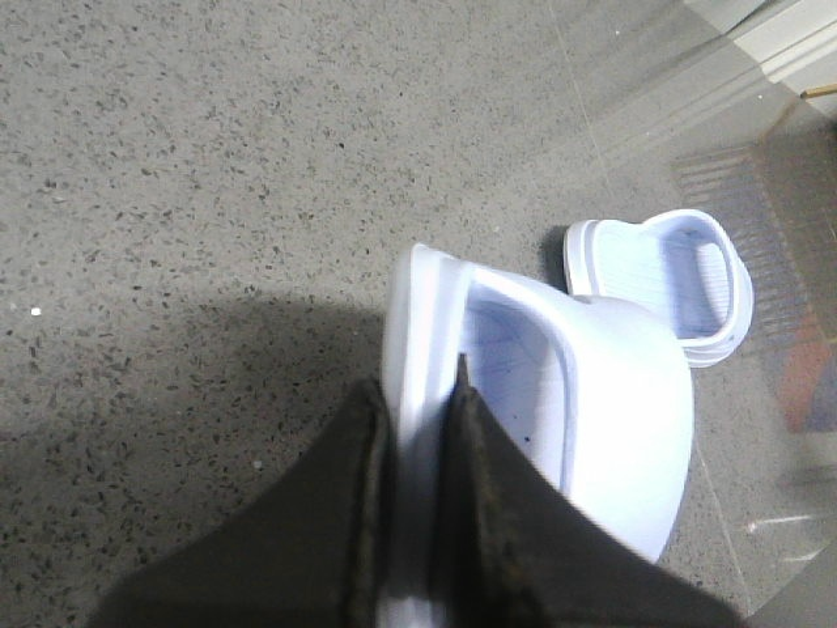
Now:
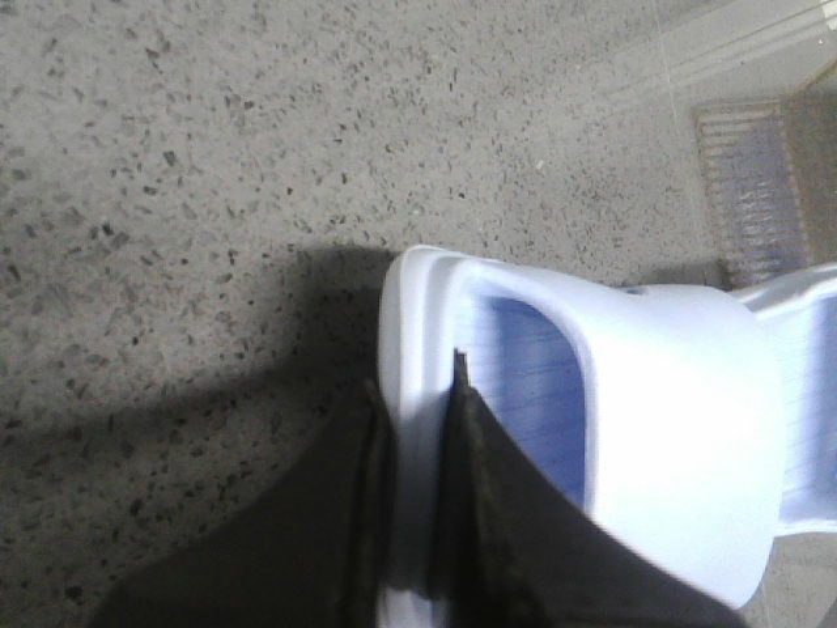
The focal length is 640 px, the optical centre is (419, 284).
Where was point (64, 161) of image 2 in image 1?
[230, 256]
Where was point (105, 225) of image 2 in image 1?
[251, 286]
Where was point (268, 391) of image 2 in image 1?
[339, 370]
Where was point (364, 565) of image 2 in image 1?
on the gripper
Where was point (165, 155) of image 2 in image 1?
[273, 248]
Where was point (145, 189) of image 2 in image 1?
[266, 266]
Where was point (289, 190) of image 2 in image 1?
[337, 260]
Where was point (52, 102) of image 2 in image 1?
[221, 228]
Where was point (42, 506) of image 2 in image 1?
[240, 420]
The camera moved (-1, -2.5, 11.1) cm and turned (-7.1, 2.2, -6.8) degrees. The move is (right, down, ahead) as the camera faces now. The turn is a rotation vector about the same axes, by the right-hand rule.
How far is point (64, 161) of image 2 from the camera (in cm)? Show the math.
Same point in image 1: (230, 256)
Lens distortion: small
Without the rotation = (230, 256) rotated by (7.1, -2.2, 6.8) degrees = (209, 151)
Disparity in x = 209 - 64 = 145 px
Pixels from centre = 209 - 419 = -210 px
Depth = (focal length * move right - pixels from centre * move ahead) / disparity = (640 * (-1) - (-210) * 11.1) / 145 = (-640 - (-2331)) / 145 = 1691 / 145 = 11.7 cm
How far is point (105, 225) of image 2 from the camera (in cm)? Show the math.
Same point in image 1: (251, 286)
Lens distortion: small
Without the rotation = (251, 286) rotated by (7.1, -2.2, 6.8) degrees = (229, 184)
Disparity in x = 229 - 105 = 124 px
Pixels from centre = 229 - 419 = -190 px
Depth = (focal length * move right - pixels from centre * move ahead) / disparity = (640 * (-1) - (-190) * 11.1) / 124 = (-640 - (-2109)) / 124 = 1469 / 124 = 11.8 cm
